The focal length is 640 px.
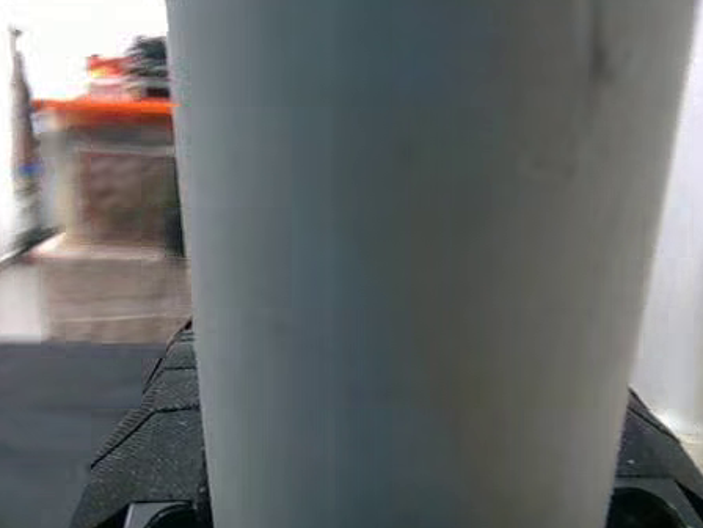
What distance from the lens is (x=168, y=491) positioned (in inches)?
2.33

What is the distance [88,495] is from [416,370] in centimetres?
3.7

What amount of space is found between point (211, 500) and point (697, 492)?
1.92 inches

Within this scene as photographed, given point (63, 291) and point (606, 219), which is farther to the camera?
point (63, 291)

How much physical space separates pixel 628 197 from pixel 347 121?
22 millimetres

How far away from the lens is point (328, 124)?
0.043m

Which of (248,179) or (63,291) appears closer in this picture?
(248,179)

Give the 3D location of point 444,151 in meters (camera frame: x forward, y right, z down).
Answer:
(0.043, 0.006, -0.007)

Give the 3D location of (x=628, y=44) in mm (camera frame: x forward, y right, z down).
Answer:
(45, 19, -15)

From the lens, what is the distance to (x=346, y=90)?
4.2 cm

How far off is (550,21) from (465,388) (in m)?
0.026

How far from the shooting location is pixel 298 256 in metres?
0.047

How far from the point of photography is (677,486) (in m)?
0.066

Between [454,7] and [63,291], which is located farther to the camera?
[63,291]

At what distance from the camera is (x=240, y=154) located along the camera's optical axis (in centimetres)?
4.7

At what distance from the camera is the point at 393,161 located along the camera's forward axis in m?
0.043

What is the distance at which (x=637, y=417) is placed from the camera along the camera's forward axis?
7.7 centimetres
